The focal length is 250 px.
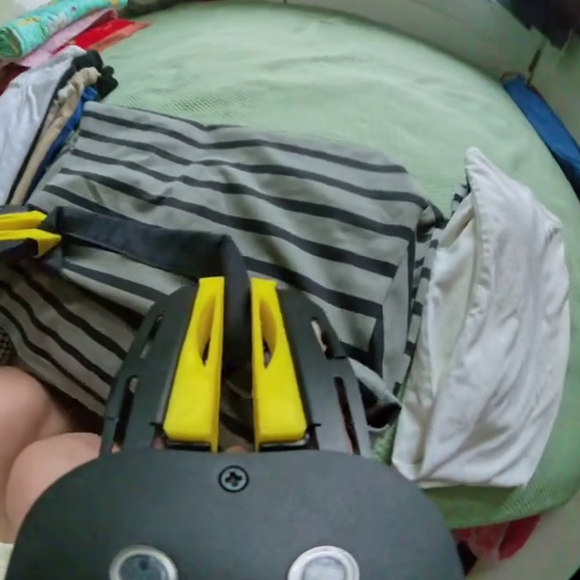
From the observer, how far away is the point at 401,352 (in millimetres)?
192

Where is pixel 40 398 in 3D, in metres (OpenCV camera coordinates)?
(-0.278, 0.130, 0.172)

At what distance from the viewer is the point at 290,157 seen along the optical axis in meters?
0.243

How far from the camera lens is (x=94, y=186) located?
223 millimetres

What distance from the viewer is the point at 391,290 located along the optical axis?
19.7 cm

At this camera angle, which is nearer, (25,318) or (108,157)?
(25,318)

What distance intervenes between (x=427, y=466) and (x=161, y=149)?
1.396ft

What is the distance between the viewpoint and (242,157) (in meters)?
0.250

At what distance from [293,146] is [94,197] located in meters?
0.240

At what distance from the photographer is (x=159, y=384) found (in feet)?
0.211

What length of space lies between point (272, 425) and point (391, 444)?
18.2 centimetres

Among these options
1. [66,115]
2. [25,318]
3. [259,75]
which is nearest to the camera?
[25,318]

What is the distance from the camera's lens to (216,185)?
0.772 feet

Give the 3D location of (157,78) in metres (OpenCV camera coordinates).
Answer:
(-0.240, -0.425, 0.338)

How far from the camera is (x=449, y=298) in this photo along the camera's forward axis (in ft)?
0.662

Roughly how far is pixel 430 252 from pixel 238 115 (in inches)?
12.06

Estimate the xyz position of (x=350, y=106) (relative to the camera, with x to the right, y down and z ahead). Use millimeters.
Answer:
(109, -290, 335)

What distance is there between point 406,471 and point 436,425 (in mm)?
43

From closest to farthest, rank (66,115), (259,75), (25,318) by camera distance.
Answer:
(25,318), (66,115), (259,75)

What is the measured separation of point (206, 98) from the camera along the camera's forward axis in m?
0.315

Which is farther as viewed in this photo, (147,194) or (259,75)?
(259,75)

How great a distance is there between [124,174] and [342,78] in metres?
0.432

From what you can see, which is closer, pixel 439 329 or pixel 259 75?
pixel 439 329
